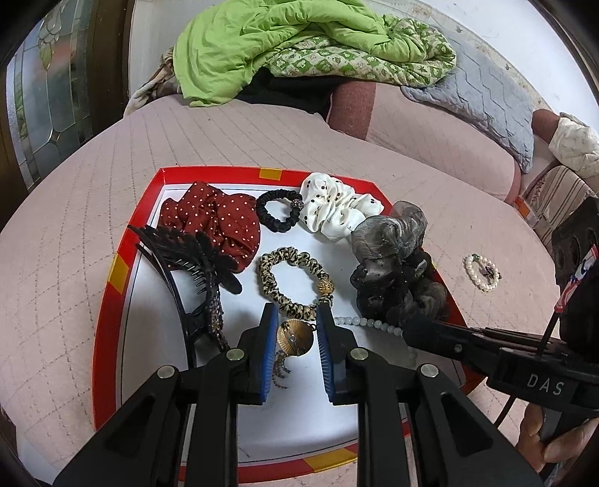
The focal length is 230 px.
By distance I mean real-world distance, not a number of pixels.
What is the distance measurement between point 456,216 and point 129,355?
50.7cm

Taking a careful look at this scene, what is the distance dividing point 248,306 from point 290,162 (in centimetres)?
25.1

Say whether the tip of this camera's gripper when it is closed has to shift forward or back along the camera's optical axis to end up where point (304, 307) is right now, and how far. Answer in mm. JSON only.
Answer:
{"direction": "forward", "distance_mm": 25}

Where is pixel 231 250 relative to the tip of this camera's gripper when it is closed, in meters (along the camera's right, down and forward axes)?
(-0.046, -0.035, 0.029)

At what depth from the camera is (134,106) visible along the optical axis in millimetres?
452

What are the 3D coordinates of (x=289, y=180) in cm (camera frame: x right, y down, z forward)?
(-0.9, -8.2, 25.8)

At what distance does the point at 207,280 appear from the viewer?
0.13 meters

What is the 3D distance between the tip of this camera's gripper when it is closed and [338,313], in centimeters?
4.8

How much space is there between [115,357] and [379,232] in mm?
206

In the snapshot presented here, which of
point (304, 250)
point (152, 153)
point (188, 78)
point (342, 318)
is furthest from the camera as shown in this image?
point (188, 78)

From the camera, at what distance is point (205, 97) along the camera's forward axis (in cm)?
41.8

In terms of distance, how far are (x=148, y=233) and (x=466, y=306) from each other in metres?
0.32

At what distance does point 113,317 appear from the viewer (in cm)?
11.2

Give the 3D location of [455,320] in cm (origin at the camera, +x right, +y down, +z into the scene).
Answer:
(13.6, 6.0, 16.0)

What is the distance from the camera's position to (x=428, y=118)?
49.9cm

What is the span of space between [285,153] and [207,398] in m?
0.36

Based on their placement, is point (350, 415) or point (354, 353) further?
point (350, 415)

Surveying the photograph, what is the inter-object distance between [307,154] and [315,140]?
85mm

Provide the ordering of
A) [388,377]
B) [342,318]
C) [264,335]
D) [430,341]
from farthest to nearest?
[342,318]
[430,341]
[264,335]
[388,377]

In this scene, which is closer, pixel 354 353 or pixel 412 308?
pixel 354 353

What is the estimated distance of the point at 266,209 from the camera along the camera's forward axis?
0.23m

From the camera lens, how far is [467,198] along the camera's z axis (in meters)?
0.46

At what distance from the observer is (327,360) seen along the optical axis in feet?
0.27

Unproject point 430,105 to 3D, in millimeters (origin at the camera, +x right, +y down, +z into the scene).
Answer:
(383, -420, 487)

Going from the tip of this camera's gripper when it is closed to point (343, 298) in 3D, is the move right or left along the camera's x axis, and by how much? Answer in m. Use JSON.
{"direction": "right", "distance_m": 0.036}

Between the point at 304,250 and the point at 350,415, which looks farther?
the point at 304,250

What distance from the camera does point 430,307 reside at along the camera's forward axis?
149 mm
